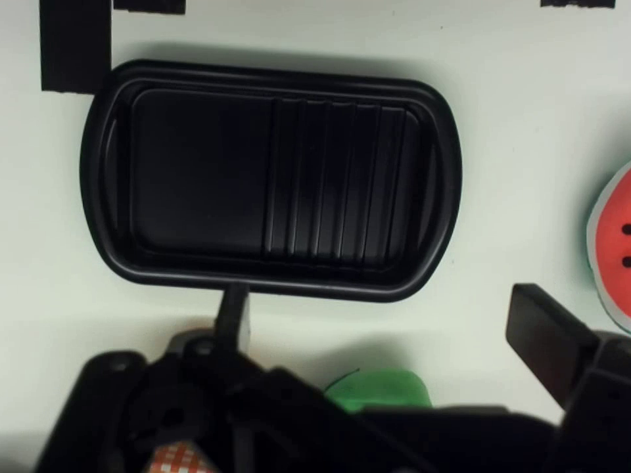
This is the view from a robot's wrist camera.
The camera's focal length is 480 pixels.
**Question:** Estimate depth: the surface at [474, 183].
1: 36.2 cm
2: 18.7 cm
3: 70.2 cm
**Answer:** 1: 36.2 cm

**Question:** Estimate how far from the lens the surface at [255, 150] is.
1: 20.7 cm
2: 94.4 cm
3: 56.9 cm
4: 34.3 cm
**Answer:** 4: 34.3 cm

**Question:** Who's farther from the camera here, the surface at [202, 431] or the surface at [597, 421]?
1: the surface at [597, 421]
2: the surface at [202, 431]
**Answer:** 2: the surface at [202, 431]

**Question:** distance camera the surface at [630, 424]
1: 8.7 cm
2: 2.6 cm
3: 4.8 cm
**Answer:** 1: 8.7 cm

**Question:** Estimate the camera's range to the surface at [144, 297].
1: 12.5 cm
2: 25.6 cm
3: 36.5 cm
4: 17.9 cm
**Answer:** 3: 36.5 cm

